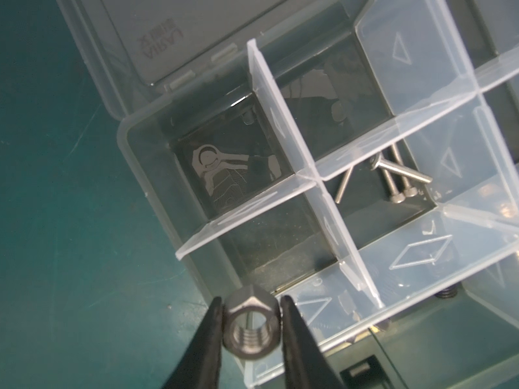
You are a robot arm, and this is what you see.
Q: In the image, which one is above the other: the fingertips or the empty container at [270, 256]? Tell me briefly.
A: In the image, the empty container at [270, 256] is above the fingertips.
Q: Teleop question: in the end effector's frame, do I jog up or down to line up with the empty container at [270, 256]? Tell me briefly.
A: Move the gripper down.
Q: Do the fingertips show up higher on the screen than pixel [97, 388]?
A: Yes.
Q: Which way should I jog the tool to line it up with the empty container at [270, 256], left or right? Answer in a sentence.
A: From the hand's current position, the empty container at [270, 256] is to the right.
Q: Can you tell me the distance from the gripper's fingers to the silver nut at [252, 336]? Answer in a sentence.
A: The gap from the gripper tips to the silver nut at [252, 336] is around 0.010 m.
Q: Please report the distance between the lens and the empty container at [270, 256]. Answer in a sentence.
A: The camera depth at the empty container at [270, 256] is 0.152 m.
